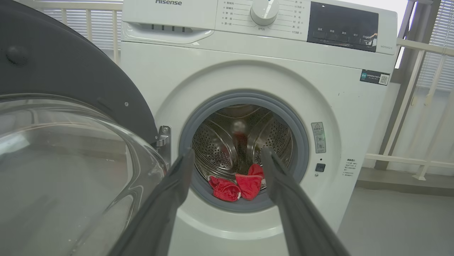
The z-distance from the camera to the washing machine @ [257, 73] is 0.38 m.
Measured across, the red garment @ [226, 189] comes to 0.06 m.
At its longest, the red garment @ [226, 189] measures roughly 0.09 m.
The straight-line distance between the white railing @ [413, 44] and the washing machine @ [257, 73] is 0.93 m.
